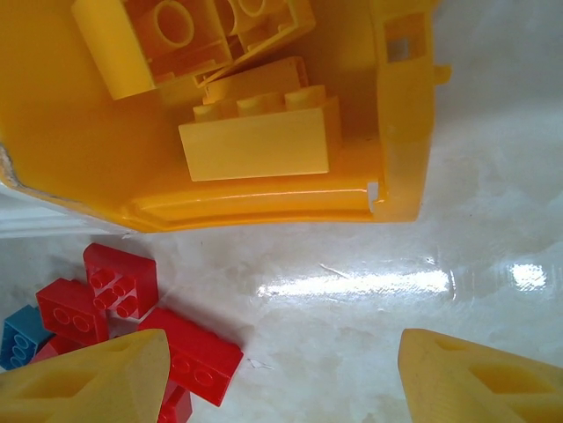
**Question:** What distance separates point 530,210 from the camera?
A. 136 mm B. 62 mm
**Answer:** A

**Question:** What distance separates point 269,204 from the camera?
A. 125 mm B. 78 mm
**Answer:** A

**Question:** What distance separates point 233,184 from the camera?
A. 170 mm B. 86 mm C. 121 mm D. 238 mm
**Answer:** C

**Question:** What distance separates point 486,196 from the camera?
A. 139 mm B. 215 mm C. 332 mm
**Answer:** A

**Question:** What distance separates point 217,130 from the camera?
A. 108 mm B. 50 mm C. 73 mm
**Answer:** A

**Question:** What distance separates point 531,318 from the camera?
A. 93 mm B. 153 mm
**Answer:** B

